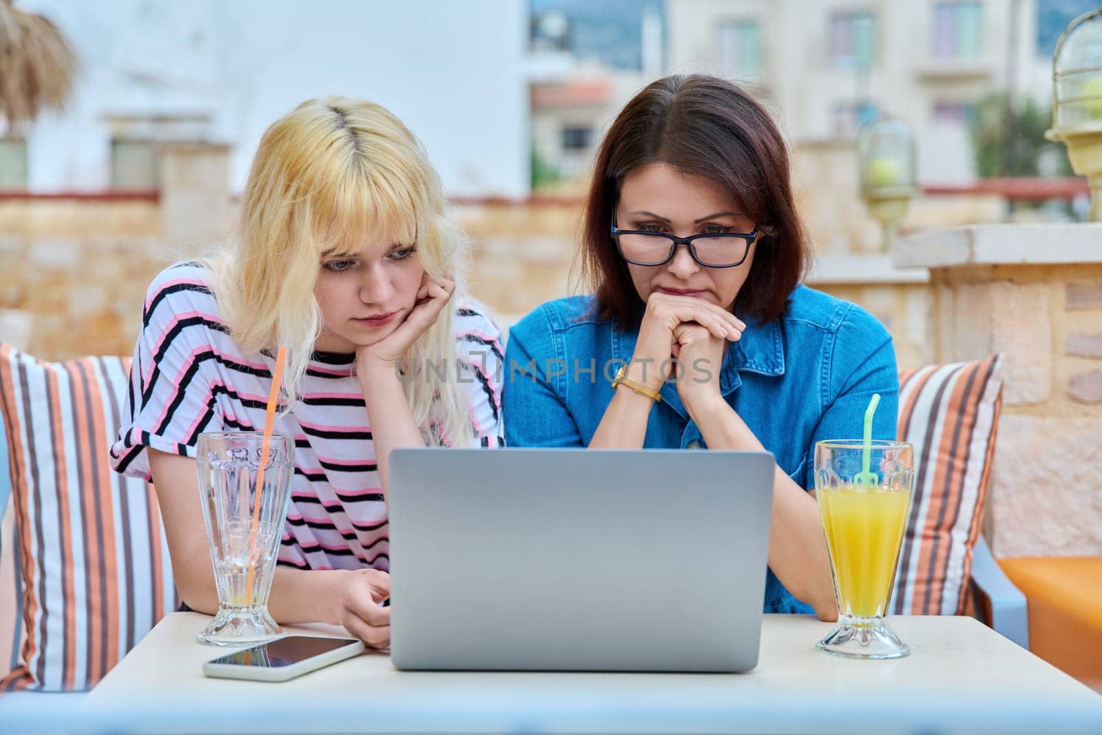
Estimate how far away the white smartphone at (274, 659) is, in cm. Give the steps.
Opposite edges: (217, 678), (350, 637)
Physical size parallel to the image plane ≈ 11.7 cm
Apparent size = √((350 - 217)² + (678 - 637)²) = 139 px
Focal length ≈ 2900 px
Distance = focal length × physical size / apparent size = 2900 × 11.7 / 139 = 244.1 cm
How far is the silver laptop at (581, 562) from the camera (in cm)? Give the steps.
Opposite edges: (388, 550), (768, 552)
Physical size parallel to the image plane ≈ 31.3 cm
Apparent size = √((768 - 388)² + (552 - 550)²) = 380 px
Distance = focal length × physical size / apparent size = 2900 × 31.3 / 380 = 238.9 cm
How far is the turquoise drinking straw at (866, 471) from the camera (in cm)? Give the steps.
Opposite edges: (872, 394), (869, 486)
Physical size parallel to the image plane ≈ 8.0 cm
Apparent size = √((872 - 869)² + (486 - 394)²) = 92 px
Distance = focal length × physical size / apparent size = 2900 × 8.0 / 92 = 252.2 cm
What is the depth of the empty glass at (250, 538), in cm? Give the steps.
Opposite edges: (245, 431), (245, 646)
Physical size parallel to the image plane ≈ 19.0 cm
Apparent size = 646 - 431 = 215 px
Distance = focal length × physical size / apparent size = 2900 × 19.0 / 215 = 256.3 cm
